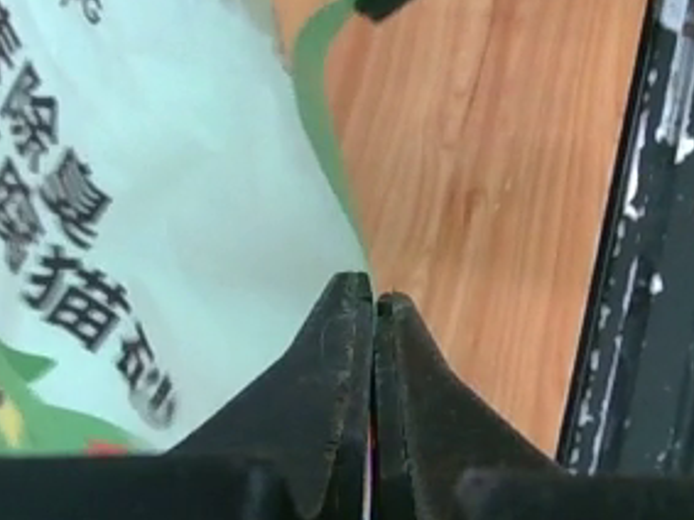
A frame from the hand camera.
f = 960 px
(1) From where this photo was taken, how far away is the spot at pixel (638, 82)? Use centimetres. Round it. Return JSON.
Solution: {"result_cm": 43}
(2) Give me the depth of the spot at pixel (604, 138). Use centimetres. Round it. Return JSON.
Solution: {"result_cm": 42}
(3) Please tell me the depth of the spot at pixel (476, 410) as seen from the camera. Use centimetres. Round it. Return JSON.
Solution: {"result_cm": 10}
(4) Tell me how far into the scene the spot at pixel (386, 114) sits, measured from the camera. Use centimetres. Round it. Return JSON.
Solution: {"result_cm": 43}
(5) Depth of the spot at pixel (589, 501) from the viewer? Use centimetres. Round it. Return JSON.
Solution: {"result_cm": 3}
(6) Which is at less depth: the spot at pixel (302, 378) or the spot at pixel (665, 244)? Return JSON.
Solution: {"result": "spot at pixel (302, 378)"}
